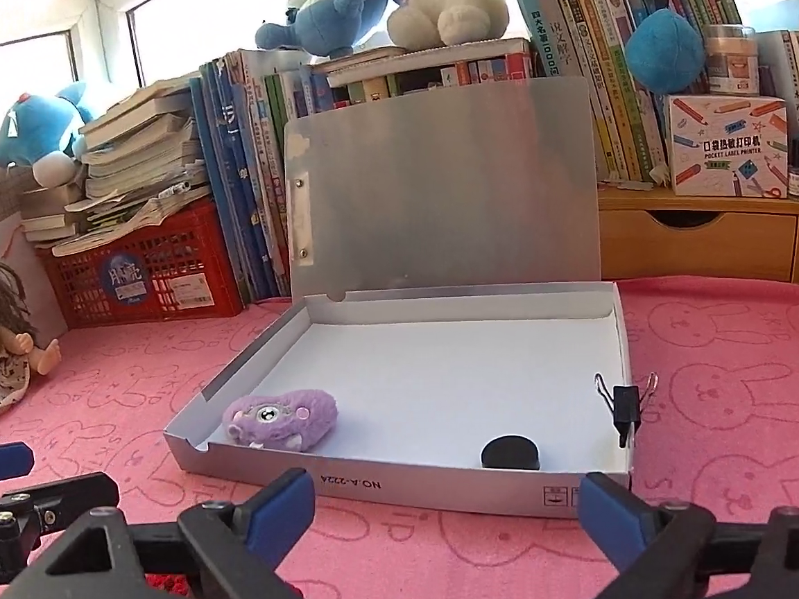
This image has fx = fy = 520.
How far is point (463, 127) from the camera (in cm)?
45.2
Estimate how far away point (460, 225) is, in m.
0.483
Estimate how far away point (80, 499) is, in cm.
16.2
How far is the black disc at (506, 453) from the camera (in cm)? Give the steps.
Physical size ≈ 3.3 cm
Edges: (481, 453), (538, 453)
Size in the image = 538 − 481 = 57 px
Distance from the camera = focal length × physical size / size in the image = 520 × 3.3 / 57 = 30.1 cm
